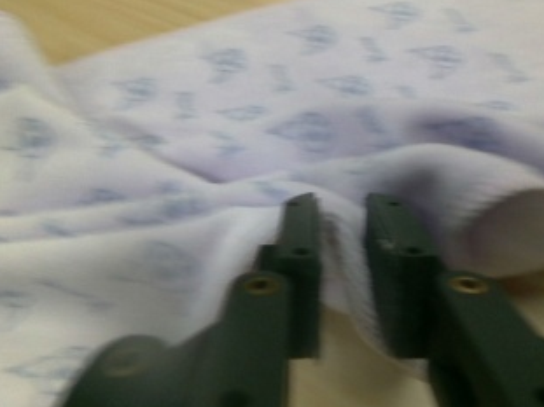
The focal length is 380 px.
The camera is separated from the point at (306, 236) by 0.086 m.
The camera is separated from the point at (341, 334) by 0.151 m.
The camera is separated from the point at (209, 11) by 0.280 m.
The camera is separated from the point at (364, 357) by 0.148 m.
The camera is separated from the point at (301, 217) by 0.095 m.
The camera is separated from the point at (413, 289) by 0.076 m.
